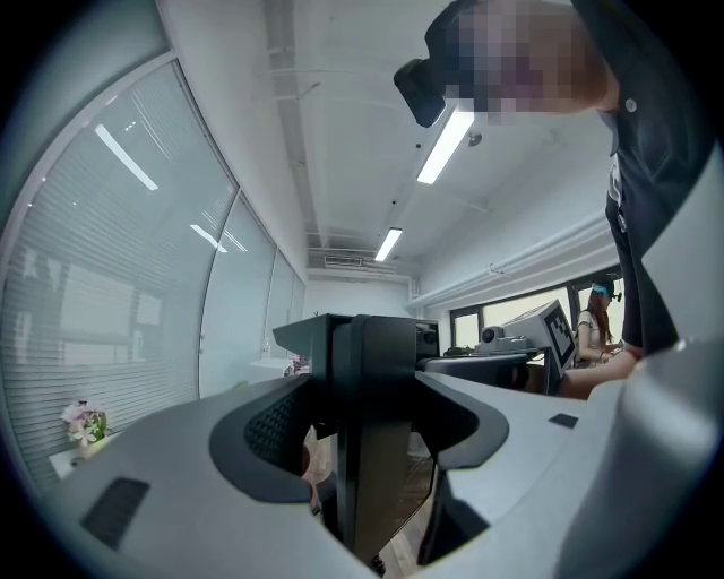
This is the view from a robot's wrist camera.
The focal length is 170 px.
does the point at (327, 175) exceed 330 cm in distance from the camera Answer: No
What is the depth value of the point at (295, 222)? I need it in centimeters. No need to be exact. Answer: Approx. 283 cm
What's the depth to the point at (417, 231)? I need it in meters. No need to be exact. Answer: Approx. 3.15 m
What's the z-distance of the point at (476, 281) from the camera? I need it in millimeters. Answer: Approx. 2161 mm
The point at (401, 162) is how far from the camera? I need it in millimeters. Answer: Approx. 1936 mm
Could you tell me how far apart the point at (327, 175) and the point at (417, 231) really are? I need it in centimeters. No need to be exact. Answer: Approx. 193 cm
